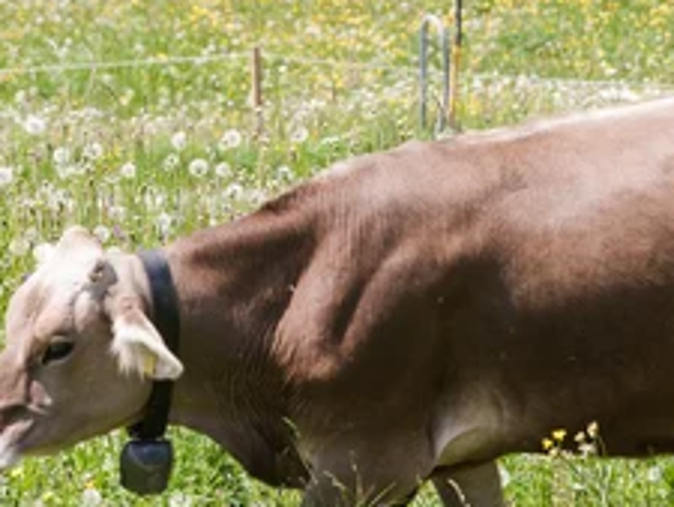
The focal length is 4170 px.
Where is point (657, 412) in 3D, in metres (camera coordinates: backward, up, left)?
(-12.58, -0.48, -0.97)

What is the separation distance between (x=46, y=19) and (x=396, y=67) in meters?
8.51

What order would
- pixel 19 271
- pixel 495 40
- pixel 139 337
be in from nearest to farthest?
pixel 139 337 < pixel 19 271 < pixel 495 40

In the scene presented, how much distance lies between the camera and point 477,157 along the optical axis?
502 inches

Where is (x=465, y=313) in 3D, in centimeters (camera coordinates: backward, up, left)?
(-1236, -18, -38)

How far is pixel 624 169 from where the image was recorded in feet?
41.4

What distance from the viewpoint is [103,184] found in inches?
805

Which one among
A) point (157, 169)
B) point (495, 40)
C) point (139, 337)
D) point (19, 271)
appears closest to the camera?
point (139, 337)

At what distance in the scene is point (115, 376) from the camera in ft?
40.0

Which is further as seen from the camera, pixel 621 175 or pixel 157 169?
pixel 157 169

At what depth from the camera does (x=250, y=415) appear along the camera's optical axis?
42.0ft

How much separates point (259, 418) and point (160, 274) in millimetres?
569

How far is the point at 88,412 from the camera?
12.2m

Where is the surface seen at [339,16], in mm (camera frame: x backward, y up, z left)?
(-50819, 2877, -37)

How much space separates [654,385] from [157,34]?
120ft

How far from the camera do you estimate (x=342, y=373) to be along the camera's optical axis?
40.1 ft

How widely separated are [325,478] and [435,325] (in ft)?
1.83

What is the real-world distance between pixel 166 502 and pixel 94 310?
6.42 ft

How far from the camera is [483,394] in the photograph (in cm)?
1236

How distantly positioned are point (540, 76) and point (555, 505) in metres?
32.9

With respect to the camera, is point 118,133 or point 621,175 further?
point 118,133

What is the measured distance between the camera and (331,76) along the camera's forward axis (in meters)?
44.4

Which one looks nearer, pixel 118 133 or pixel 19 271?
pixel 19 271
